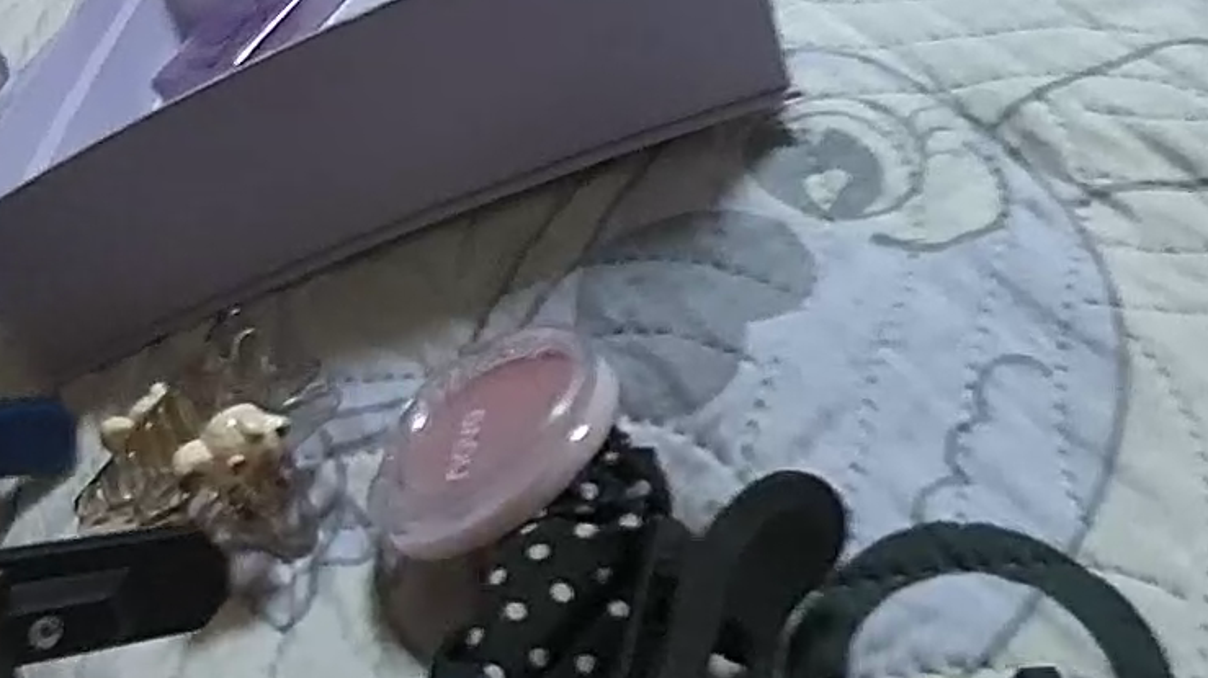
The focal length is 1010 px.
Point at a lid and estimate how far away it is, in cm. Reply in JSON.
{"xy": [510, 417], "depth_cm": 17.9}
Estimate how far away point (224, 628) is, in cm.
17.6
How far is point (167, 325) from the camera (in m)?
0.233
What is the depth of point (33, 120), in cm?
24.6
